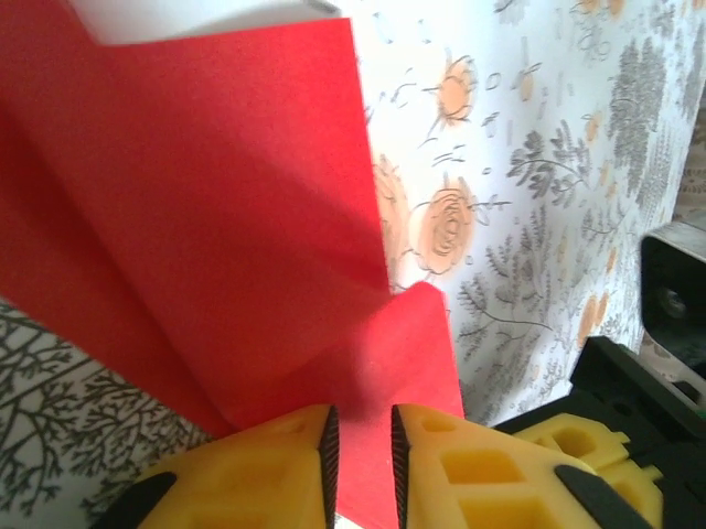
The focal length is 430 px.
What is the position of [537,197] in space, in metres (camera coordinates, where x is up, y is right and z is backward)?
(0.028, 0.076, -0.181)

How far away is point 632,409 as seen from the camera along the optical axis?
14.1 cm

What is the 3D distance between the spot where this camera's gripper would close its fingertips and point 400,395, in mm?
17

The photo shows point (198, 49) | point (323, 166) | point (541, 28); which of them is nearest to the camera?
point (198, 49)

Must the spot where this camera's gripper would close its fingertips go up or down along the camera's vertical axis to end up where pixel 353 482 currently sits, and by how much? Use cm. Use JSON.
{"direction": "down", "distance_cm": 2.0}

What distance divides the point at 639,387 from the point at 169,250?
0.155m

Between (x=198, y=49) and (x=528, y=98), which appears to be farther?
(x=528, y=98)

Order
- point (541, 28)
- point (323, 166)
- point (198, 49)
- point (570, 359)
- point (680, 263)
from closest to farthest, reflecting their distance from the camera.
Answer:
point (198, 49) → point (323, 166) → point (680, 263) → point (541, 28) → point (570, 359)

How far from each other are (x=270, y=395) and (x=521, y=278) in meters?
0.135

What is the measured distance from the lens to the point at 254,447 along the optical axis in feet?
0.234

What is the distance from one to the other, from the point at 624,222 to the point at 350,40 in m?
0.324

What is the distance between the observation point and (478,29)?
4.74 inches

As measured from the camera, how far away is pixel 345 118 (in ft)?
0.279

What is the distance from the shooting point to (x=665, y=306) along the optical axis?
0.409 ft

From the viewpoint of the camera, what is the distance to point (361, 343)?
0.097 meters

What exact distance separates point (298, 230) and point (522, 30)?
0.370ft

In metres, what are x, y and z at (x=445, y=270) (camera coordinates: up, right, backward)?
(-0.002, 0.027, -0.134)

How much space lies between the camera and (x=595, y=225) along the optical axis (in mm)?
262

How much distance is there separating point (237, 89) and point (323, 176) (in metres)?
0.023

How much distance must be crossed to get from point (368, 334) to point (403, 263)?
26 millimetres

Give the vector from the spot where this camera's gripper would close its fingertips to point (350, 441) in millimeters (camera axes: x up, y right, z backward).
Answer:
(-7, -3, -8)

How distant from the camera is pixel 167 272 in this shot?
0.219 feet

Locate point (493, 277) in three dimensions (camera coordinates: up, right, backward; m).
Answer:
(-0.005, 0.052, -0.163)

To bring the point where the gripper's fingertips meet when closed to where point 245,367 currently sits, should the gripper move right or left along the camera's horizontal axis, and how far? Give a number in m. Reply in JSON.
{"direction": "left", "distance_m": 0.023}

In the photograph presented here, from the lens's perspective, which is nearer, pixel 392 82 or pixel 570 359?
pixel 392 82

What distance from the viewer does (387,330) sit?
10.1 cm

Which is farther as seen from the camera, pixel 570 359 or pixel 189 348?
pixel 570 359
